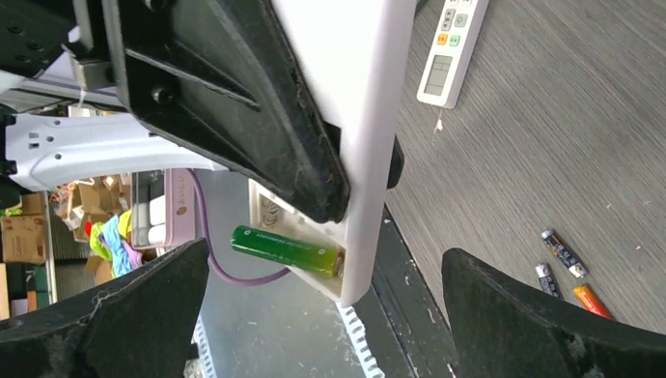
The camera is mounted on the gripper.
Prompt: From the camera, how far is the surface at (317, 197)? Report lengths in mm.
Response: About 113 mm

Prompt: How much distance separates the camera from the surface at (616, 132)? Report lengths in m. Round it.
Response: About 0.31 m

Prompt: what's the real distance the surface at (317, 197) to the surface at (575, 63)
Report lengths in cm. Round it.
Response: About 31 cm

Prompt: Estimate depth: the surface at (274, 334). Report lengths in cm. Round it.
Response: About 59 cm

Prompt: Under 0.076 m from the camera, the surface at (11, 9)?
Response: No

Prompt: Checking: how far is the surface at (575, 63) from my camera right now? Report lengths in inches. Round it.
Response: About 13 in

